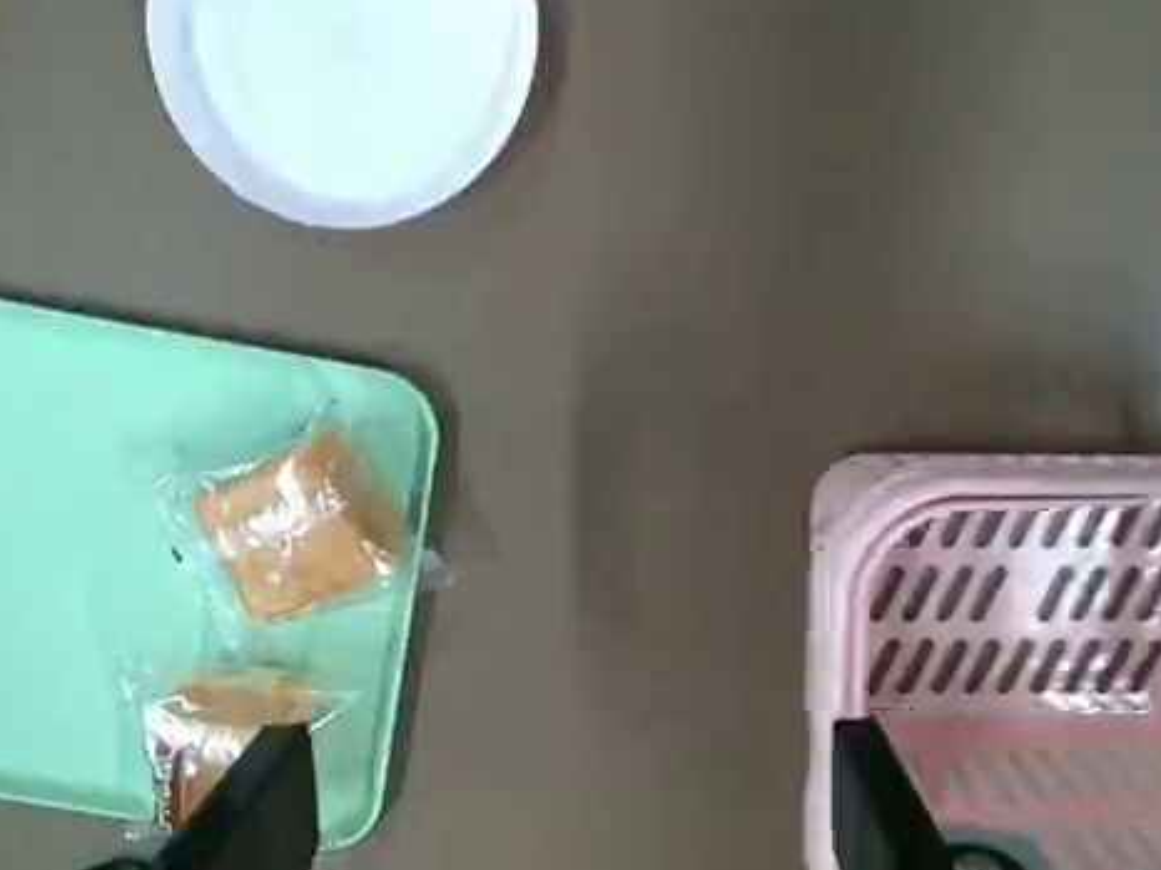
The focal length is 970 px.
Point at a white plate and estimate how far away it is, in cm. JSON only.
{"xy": [340, 16], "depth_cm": 46.5}
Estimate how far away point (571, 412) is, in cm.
49.8
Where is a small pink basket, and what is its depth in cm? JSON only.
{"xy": [1132, 666], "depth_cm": 52.3}
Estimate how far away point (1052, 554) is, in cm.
51.3
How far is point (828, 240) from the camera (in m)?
0.487
